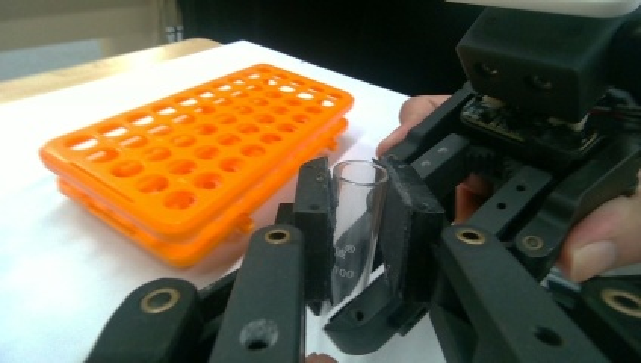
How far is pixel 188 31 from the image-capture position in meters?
1.348

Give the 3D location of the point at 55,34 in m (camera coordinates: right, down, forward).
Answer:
(-1.080, -0.601, 1.327)

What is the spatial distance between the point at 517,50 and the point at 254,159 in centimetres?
16.5

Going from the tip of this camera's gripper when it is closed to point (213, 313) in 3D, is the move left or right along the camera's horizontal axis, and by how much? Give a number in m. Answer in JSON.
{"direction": "left", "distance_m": 0.033}

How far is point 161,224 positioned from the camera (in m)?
0.173

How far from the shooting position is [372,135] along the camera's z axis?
0.382m

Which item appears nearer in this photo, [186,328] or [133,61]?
[186,328]

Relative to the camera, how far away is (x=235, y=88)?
31.4 centimetres

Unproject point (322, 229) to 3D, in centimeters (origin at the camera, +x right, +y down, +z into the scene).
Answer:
(0.1, 1.2, 8.1)

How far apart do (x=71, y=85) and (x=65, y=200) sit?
0.251 meters

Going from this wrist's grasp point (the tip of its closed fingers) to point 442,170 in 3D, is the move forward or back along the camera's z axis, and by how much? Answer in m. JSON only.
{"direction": "forward", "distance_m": 0.029}

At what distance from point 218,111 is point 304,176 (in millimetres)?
202

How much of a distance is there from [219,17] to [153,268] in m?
1.367

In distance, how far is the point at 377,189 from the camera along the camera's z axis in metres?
0.092

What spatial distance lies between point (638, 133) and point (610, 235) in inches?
1.62

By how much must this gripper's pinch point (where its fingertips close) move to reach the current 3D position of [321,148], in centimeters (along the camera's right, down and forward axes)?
(-0.9, -3.3, 19.8)

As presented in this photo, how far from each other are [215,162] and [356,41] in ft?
3.354

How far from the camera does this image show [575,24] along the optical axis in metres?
0.103

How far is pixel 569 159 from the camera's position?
4.34 inches

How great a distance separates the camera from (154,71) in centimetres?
42.6

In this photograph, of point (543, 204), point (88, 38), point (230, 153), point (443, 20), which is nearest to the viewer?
point (543, 204)

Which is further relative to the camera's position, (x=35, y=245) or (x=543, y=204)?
(x=35, y=245)

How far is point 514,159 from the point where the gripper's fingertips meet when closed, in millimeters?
71

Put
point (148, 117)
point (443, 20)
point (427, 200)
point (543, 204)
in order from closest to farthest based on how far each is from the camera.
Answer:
point (427, 200)
point (543, 204)
point (148, 117)
point (443, 20)

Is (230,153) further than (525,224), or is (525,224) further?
(230,153)

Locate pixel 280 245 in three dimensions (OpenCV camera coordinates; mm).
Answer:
(-9, 14, 71)

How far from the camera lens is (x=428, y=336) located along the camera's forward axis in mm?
198
